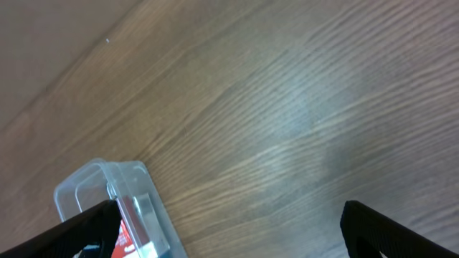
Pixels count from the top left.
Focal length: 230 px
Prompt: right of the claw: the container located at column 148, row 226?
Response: no

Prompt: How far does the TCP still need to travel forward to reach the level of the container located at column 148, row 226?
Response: It's 20.4 centimetres.

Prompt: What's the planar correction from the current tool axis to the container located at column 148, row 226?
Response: Go 13.0 centimetres left and 23.1 centimetres down.

